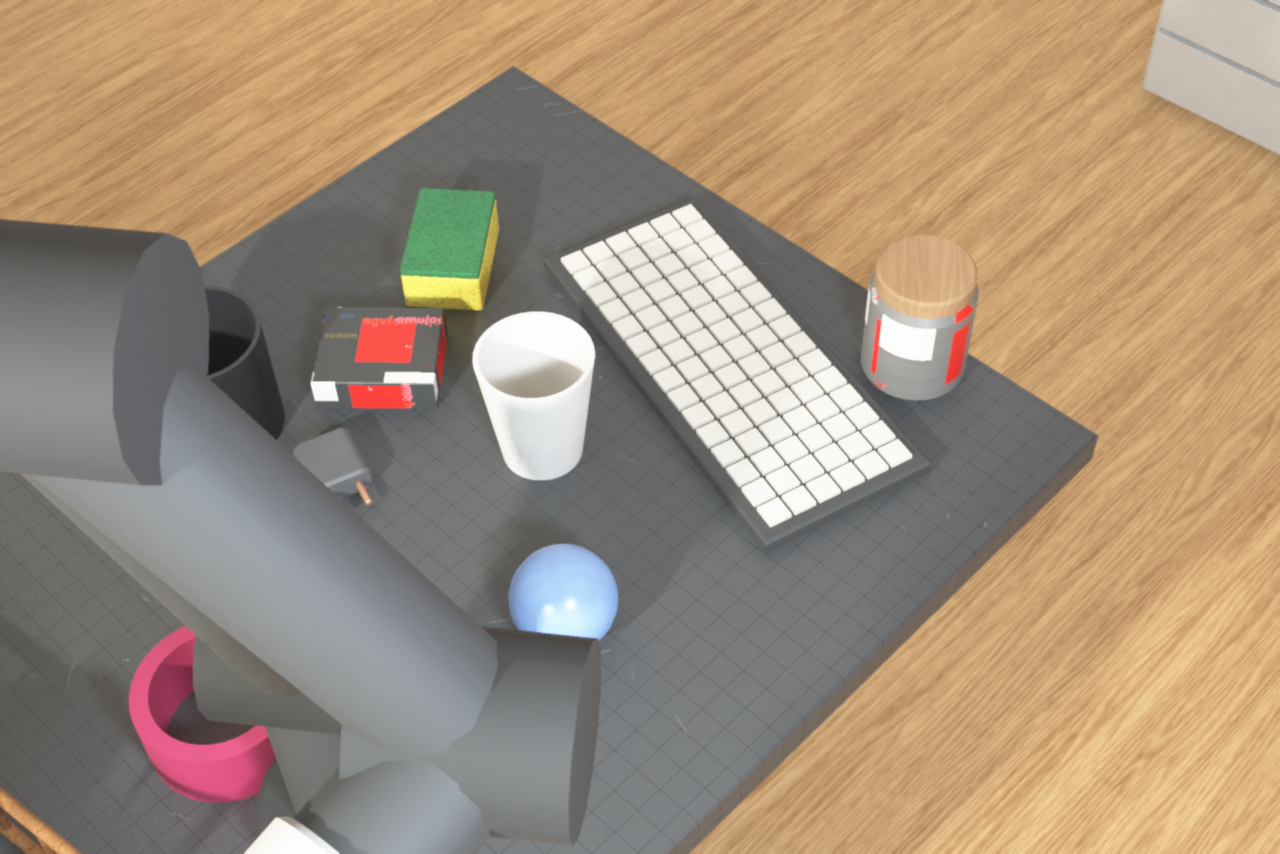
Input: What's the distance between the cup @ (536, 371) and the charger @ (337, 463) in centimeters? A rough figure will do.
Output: distance from the cup @ (536, 371) to the charger @ (337, 463) is roughly 14 cm
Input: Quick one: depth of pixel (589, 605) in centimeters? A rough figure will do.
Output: The distance between the camera and pixel (589, 605) comes out to 104 cm.
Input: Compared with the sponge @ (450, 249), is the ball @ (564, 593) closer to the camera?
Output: Yep
